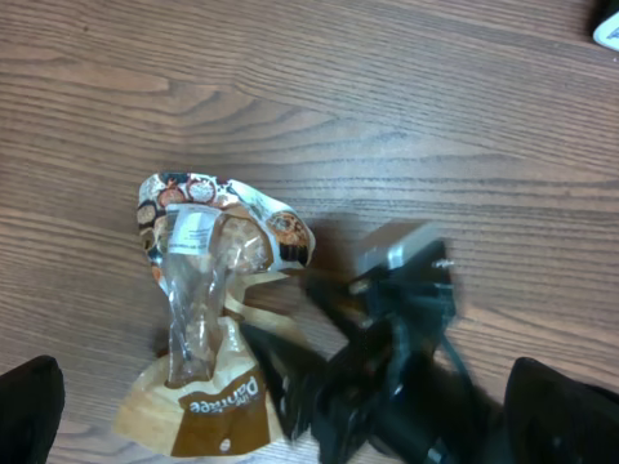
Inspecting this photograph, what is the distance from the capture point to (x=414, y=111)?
33.2cm

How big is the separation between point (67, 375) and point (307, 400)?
8.90 inches

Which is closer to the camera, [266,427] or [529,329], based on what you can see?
[266,427]

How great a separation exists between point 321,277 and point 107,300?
172 millimetres

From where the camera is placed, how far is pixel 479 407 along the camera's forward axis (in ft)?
0.70

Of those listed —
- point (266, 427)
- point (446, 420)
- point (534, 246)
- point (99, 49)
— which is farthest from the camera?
point (534, 246)

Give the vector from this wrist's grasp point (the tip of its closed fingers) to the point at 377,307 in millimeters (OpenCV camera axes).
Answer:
(40, 2, 109)

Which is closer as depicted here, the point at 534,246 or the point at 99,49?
the point at 99,49

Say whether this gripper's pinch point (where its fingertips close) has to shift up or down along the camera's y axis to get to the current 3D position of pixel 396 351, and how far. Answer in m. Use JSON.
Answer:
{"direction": "down", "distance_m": 0.023}

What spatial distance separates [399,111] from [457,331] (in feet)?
0.60

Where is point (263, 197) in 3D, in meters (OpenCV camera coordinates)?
(-0.035, -0.026, 0.314)

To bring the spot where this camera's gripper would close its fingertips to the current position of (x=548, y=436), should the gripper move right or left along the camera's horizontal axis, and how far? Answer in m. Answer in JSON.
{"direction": "right", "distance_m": 0.054}

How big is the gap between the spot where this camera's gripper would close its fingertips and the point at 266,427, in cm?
19.9

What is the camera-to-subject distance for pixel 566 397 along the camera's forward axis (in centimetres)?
7.9

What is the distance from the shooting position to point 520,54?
1.101 feet

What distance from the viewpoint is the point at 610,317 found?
1.180 ft

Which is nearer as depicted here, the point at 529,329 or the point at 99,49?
the point at 99,49

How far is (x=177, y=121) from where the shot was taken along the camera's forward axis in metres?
0.32

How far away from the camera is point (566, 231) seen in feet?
1.15

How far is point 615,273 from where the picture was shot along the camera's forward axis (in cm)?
35.7

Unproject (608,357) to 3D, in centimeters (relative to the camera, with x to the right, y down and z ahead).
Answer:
(24.6, 10.4, 36.2)

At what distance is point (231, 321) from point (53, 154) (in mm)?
194

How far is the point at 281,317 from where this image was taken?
329 mm

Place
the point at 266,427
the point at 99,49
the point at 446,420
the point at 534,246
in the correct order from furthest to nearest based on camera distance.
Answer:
the point at 534,246
the point at 99,49
the point at 266,427
the point at 446,420

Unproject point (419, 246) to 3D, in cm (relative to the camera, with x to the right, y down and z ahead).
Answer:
(5.4, 0.7, 21.1)

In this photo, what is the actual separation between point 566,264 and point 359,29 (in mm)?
251

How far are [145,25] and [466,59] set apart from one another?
9.75 inches
